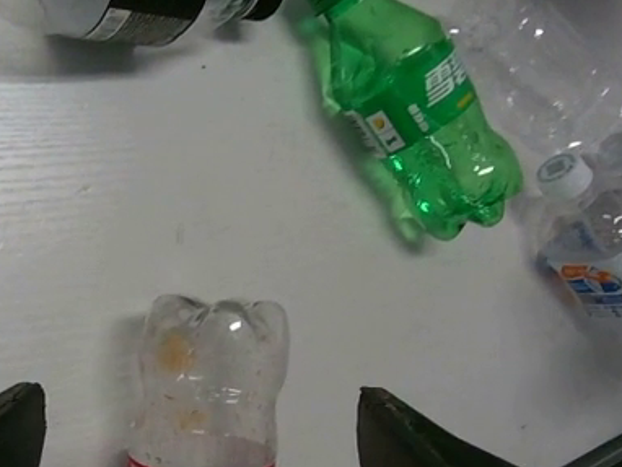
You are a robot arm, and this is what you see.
How far am I from the red-labelled bottle near [212, 362], measured at the fingertips? Tell me briefly.
9.4 centimeters.
How far forward of the tool tip is the white cap near [564, 176], along the tool axis? Tell me briefly.
25.0 centimeters more.
Which direction, left or right, aligns the end effector with the green bottle near [401, 85]? Tell me briefly.
Confirmed: right.
Forward gap along the tool axis between gripper tips and the green bottle near [401, 85]? Tell me briefly.
Roughly 20.5 centimeters ahead of the tips.
Whether the white cap near [564, 176] is to the gripper's right.
Yes.
